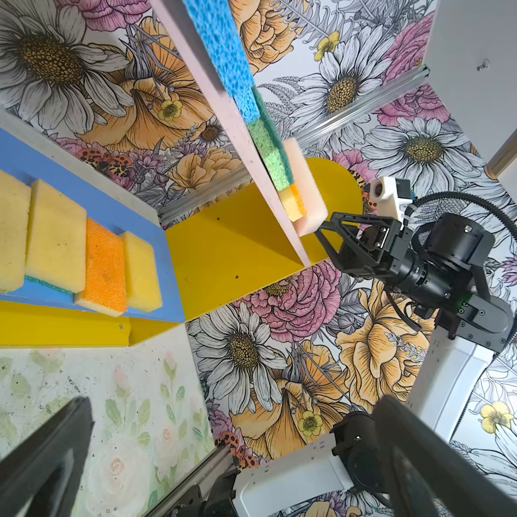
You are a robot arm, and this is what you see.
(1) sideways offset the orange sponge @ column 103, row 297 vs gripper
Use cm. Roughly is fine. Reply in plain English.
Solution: To be in line with the orange sponge @ column 103, row 297, the fingertips should slide 16 cm left.
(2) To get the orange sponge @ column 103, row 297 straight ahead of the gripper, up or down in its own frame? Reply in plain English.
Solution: For pointing at the orange sponge @ column 103, row 297, the required vertical shift in the end effector's frame is down.
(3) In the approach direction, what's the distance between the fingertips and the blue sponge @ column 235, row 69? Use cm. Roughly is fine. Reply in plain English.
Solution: For the fingertips to be even with the blue sponge @ column 235, row 69, the arm must advance 11 cm.
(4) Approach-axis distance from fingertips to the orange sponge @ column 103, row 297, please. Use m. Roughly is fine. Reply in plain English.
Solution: The forward offset of the orange sponge @ column 103, row 297 from the gripper's fingertips along the gripper's pointing direction is 0.24 m.
